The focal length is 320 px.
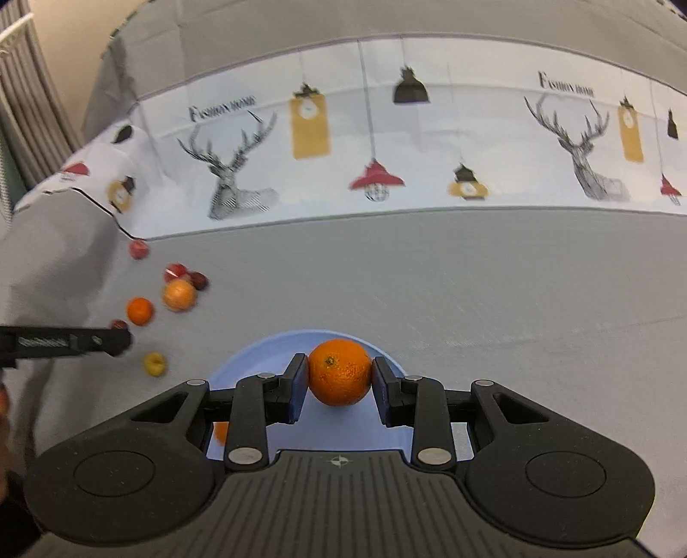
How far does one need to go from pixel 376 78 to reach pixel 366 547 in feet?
1.779

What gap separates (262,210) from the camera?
0.475m

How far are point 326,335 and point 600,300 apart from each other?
0.309 m

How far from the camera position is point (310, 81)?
1.467 ft

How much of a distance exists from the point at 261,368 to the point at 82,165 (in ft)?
1.696

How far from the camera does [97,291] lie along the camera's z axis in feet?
1.324

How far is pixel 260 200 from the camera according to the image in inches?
19.32

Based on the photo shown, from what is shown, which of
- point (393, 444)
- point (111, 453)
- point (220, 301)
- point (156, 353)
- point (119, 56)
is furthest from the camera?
point (119, 56)

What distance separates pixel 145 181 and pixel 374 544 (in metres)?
0.665

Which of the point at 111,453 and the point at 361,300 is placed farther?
the point at 361,300

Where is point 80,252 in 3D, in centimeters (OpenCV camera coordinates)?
(-39.6, -5.5, 36.5)

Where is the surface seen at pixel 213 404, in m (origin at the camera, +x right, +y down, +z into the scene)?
(-0.039, 0.036, 0.089)

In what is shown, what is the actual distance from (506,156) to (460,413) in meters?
0.481

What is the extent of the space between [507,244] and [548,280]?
7.2 cm

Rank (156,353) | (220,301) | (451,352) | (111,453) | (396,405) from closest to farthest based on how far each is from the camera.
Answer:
1. (111,453)
2. (396,405)
3. (451,352)
4. (156,353)
5. (220,301)

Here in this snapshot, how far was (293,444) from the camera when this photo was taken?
9.65 inches

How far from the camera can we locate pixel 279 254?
0.407 meters

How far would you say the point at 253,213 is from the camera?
47.5 centimetres

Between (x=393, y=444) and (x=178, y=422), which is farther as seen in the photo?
(x=393, y=444)

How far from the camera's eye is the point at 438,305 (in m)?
0.318

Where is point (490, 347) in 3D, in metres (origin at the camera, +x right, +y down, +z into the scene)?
(0.140, 0.055, 0.276)

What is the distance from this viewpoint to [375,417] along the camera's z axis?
0.820ft
